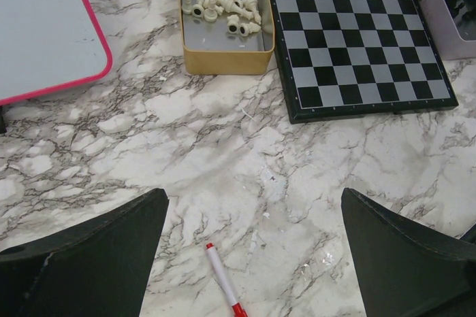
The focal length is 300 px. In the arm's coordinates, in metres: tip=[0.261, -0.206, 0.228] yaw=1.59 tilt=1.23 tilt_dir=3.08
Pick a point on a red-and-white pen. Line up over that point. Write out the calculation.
Red-and-white pen: at (223, 279)
Going straight down, the gripper lands at: (221, 235)
Offset right in the picture ≈ 0.004 m
Offset up in the picture ≈ -0.049 m
Picture right, in the arm's axes = (cos(yaw), sin(yaw)) = (cos(1.59), sin(1.59)) = (-0.019, 1.000)
Picture up, in the arm's axes = (-sin(yaw), cos(yaw)) = (-1.000, -0.019)
Move = offset right × picture right + offset up × picture up = 0.004 × (-0.019, 1.000) + (-0.049) × (-1.000, -0.019) = (0.049, 0.005) m
Target = tip + move = (0.261, -0.206) + (0.049, 0.005) = (0.310, -0.201) m
Distance to move = √(0.049² + 0.005²) = 0.049 m
Already lined up (within 0.02 m)? 0.049 ≥ 0.02, so no
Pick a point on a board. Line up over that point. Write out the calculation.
Board: at (359, 64)
Going straight down, the gripper lands at: (221, 235)
Offset right in the picture ≈ 0.194 m
Offset up in the picture ≈ 0.248 m
Picture right, in the arm's axes = (cos(yaw), sin(yaw)) = (cos(1.59), sin(1.59)) = (-0.019, 1.000)
Picture up, in the arm's axes = (-sin(yaw), cos(yaw)) = (-1.000, -0.019)
Move = offset right × picture right + offset up × picture up = 0.194 × (-0.019, 1.000) + 0.248 × (-1.000, -0.019) = (-0.252, 0.189) m
Target = tip + move = (0.261, -0.206) + (-0.252, 0.189) = (0.009, -0.017) m
Distance to move = √((-0.252)² + 0.189²) = 0.315 m
Already lined up (within 0.02 m)? 0.315 ≥ 0.02, so no
